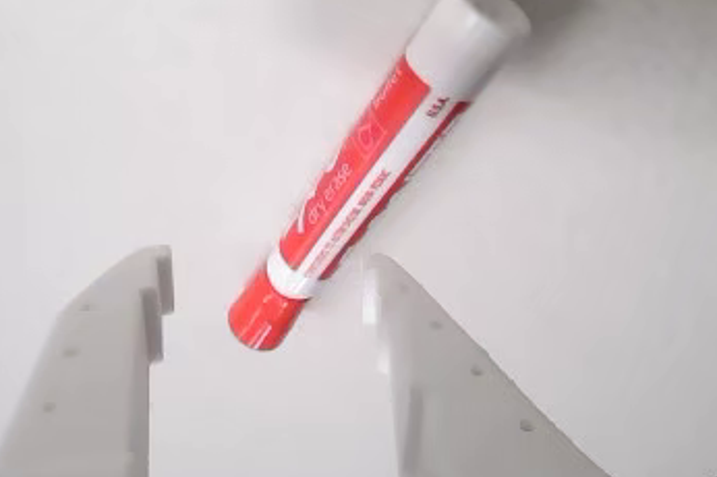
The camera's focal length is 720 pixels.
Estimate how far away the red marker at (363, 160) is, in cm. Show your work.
True size ~ 1.7 cm
Opposite edges: (343, 144), (399, 189)
Size in pixels = sqrt((399 - 343)**2 + (189 - 144)**2) = 72 px
Distance = focal length * true size / size in pixels = 720 * 1.7 / 72 = 17.0 cm
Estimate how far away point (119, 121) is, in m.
0.185
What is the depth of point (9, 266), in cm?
23.2
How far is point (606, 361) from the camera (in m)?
0.229
